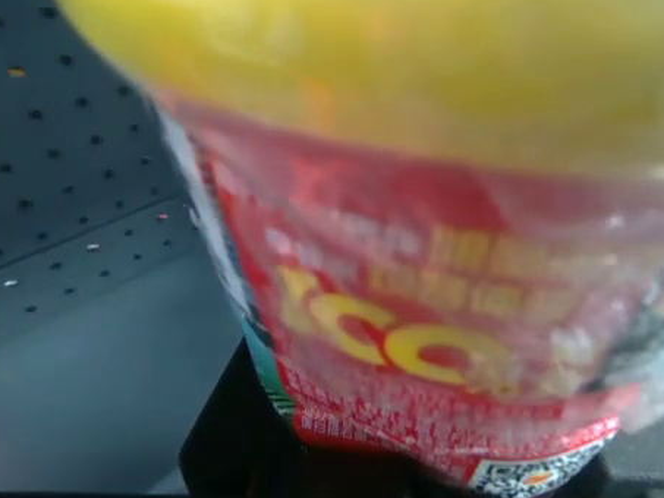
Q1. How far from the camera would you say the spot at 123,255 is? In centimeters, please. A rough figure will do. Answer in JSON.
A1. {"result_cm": 38}

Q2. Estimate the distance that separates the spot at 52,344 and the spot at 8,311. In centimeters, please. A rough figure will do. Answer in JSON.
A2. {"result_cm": 4}

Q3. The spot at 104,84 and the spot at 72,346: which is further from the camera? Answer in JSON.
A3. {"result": "spot at 72,346"}

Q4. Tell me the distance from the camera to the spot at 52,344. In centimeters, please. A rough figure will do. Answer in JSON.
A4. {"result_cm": 37}

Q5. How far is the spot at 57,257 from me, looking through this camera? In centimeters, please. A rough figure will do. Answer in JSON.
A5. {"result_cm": 35}

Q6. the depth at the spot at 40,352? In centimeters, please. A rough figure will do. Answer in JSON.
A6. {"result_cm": 36}

